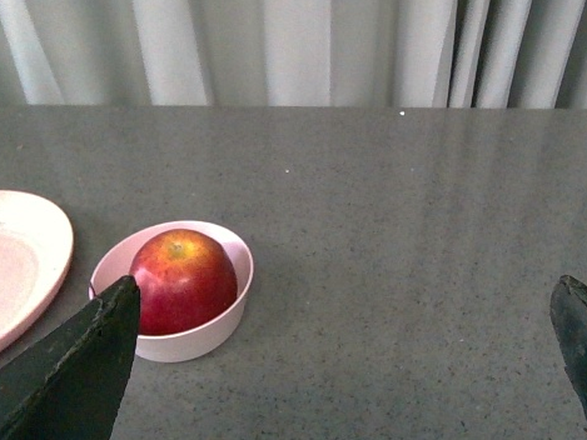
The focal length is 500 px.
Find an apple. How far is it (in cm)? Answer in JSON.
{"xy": [183, 271], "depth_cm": 33.5}
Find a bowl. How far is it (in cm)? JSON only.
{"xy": [183, 346], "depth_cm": 34.7}
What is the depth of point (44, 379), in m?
0.07
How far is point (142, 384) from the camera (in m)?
0.34
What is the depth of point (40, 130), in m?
0.66
